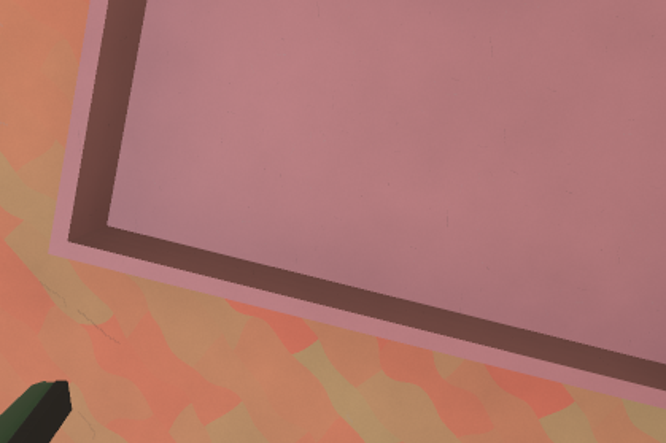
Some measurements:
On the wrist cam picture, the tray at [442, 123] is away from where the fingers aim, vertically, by 19 mm up.
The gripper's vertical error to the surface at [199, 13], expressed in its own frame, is 56 mm up.
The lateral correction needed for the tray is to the right.
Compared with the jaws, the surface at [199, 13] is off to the left.
